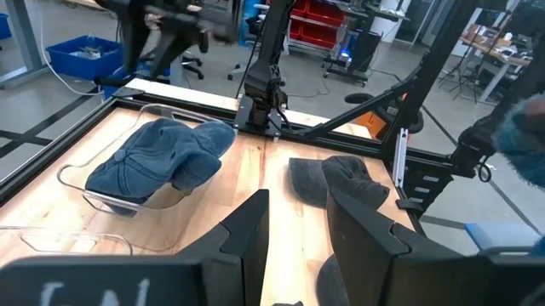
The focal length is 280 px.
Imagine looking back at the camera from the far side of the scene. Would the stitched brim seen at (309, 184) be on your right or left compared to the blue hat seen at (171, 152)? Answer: left
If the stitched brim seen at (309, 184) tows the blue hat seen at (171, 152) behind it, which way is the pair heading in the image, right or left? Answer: right
